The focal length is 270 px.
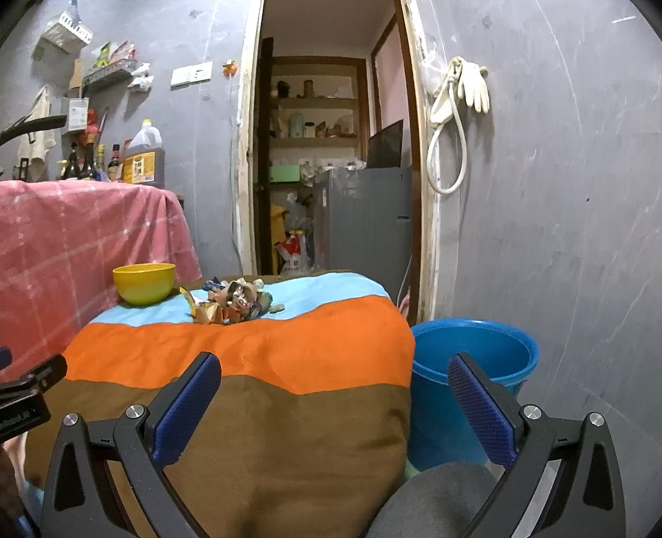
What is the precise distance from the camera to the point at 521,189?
0.626 metres

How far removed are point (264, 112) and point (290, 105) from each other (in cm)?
47.2

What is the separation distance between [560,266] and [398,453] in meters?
0.641

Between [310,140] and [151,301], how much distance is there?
199.9 cm

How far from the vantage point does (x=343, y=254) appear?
135.8 cm

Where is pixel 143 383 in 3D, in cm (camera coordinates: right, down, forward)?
(-18.8, 11.3, 20.3)

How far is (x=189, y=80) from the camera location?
2.423ft

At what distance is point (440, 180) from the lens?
0.960m

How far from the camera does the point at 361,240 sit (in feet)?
4.447

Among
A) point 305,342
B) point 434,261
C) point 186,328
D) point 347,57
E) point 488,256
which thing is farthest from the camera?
point 347,57

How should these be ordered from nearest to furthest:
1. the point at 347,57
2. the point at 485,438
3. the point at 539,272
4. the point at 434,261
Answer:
the point at 485,438, the point at 539,272, the point at 434,261, the point at 347,57

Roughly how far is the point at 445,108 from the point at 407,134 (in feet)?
1.804

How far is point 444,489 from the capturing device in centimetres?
13.3

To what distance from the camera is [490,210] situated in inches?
31.18

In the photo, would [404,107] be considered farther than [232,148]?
Yes

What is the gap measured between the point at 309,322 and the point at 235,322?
11.0 cm

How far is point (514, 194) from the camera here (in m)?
0.664

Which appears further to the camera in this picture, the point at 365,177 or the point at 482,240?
the point at 365,177

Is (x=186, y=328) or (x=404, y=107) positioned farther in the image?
(x=404, y=107)

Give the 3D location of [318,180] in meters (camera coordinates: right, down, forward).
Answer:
(-0.072, -0.510, 1.501)

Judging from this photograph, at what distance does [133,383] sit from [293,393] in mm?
167

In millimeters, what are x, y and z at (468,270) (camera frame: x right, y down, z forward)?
(536, 4, 953)

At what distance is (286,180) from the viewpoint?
1944mm
